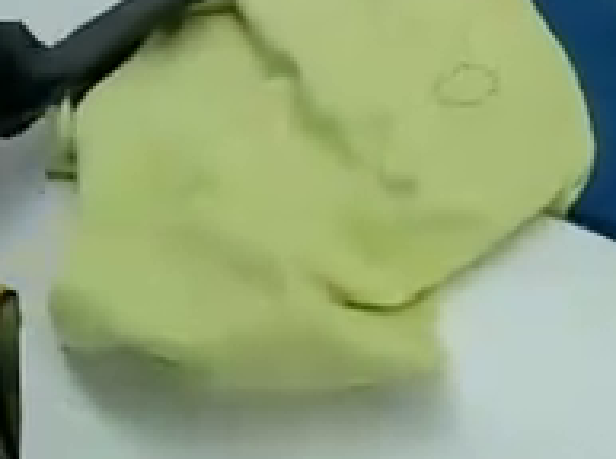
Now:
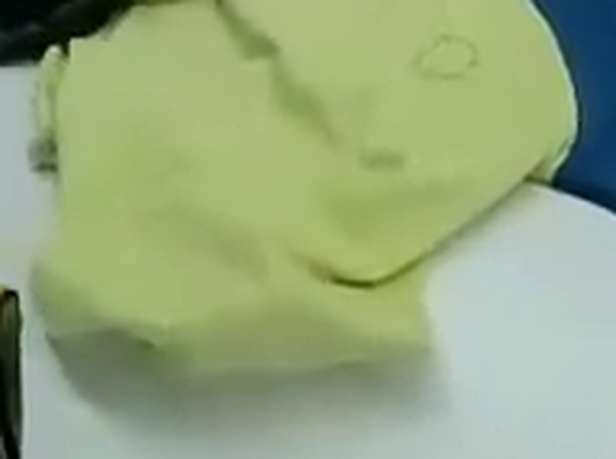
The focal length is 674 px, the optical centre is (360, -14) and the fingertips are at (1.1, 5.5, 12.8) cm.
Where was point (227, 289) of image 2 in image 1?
[244, 309]
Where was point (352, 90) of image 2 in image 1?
[372, 114]
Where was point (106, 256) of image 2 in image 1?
[125, 272]
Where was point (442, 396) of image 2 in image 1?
[452, 420]
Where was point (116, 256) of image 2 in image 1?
[135, 272]
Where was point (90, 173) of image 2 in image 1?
[110, 186]
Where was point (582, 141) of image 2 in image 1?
[598, 175]
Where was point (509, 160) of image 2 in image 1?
[525, 192]
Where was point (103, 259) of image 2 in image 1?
[122, 275]
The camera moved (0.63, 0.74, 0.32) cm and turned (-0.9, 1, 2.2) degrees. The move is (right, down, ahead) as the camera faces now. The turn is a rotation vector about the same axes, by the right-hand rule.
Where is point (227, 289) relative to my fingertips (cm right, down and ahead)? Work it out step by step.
Same point in image 1: (244, 309)
Lens distortion: too large to triangulate
Depth ≈ 19.4 cm
Right of the camera ≈ -4.2 cm
Down from the camera ≈ 9.6 cm
Offset = (right, down, depth) - fingertips = (-4.2, 9.6, 19.4) - (1.1, 5.5, 12.8) = (-5.3, 4.1, 6.6) cm
Would the fingertips close on that exact spot? no
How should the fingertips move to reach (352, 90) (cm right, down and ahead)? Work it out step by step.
Same point in image 1: (372, 114)
Lens distortion: small
Corrected for the turn = (372, 114) rotated by (0.9, -1, -2.2) degrees = (365, 103)
Shift in x = 365 - 352 = 13 px
Pixels from centre = 365 - 360 = 5 px
Depth = (focal length × move right - pixels from centre × move ahead) / shift = (674 × 0.63 - 5 × 0.32) / 13 = (424.62 - 1.6) / 13 = 423.02 / 13 = 32.5 cm
Right of the camera = (x - centre x) × depth / focal length = (352 - 360) × 32.5 / 674 = -0.4 cm
Down from the camera = (y - centre y) × depth / focal length = (90 - (-14)) × 32.5 / 674 = 5.0 cm
Offset = (right, down, depth) - fingertips = (-0.4, 5.0, 32.5) - (1.1, 5.5, 12.8) = (-1.5, -0.5, 19.7) cm
Would the fingertips close on that exact spot? no
